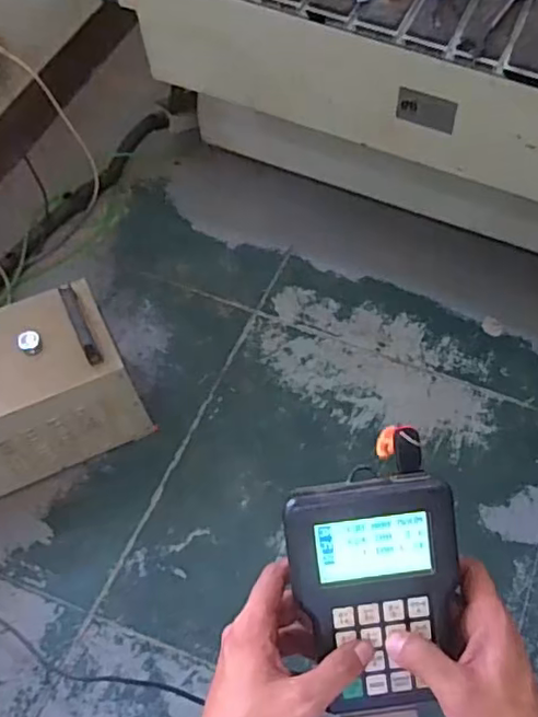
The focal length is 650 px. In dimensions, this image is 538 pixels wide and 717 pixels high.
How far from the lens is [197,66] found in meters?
1.55

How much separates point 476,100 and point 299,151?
2.429 ft

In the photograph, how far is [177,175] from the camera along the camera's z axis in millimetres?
2172

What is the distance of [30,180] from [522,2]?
4.645 feet

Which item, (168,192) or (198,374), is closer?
(198,374)

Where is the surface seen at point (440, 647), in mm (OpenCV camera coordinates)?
(106, 179, 376)

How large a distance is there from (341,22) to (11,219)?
3.805 feet

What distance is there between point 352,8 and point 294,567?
1.23 meters

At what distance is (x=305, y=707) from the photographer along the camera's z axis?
355 mm

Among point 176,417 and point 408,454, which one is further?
point 176,417

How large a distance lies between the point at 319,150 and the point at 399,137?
1.722 ft

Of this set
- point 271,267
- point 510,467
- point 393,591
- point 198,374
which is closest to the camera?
point 393,591

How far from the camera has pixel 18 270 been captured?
6.415 ft

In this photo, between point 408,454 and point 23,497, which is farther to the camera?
point 23,497

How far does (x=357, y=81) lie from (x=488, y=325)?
0.81 metres

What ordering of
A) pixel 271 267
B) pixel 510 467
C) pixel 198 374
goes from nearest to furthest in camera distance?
pixel 510 467
pixel 198 374
pixel 271 267

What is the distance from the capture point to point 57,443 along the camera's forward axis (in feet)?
5.06

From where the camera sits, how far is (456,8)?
1.31 metres

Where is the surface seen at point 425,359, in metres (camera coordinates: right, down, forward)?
(0.442, 0.009, 1.777)

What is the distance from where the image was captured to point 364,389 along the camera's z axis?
68.71 inches

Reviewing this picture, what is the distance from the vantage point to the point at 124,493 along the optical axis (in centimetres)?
163.4

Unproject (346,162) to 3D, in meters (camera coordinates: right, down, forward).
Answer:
(0.232, -0.550, 1.919)

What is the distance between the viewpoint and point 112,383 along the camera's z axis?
1.48m
